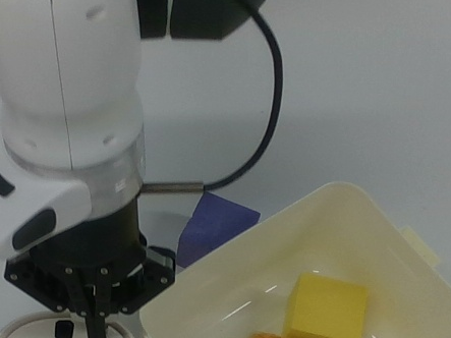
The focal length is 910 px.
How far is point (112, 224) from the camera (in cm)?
58.9
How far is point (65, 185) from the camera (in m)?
0.537
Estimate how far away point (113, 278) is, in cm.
65.4
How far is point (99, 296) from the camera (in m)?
0.673
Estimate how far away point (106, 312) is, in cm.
69.6
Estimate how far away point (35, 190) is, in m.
0.539
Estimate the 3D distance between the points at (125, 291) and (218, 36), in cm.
21.1
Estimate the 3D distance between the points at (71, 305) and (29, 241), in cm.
16.2
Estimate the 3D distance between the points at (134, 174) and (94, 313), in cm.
18.2
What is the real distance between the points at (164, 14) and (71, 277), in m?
0.199
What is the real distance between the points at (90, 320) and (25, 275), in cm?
6.9
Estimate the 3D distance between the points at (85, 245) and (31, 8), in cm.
18.7
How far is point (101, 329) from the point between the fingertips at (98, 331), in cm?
2.3
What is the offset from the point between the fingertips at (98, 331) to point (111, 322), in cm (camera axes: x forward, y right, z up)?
-2.3, 1.1, 0.9
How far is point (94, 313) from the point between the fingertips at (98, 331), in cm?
2.9
